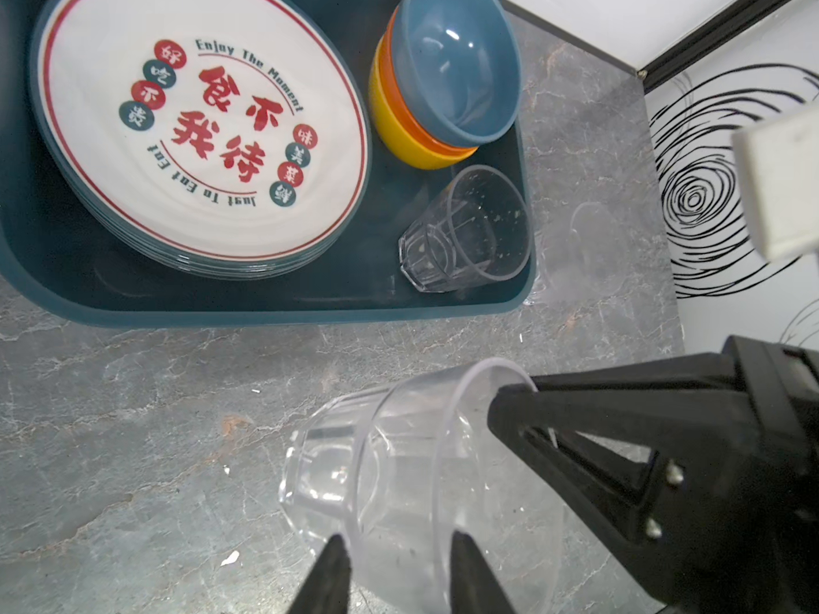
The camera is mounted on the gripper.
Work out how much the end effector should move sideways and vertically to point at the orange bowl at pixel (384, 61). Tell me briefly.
Translate 0.8 cm left and 12.5 cm up.
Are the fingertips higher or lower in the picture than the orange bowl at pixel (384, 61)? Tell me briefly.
In the picture, the fingertips appear lower than the orange bowl at pixel (384, 61).
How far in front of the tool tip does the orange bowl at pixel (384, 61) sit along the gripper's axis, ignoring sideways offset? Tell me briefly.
27.8 cm or so.
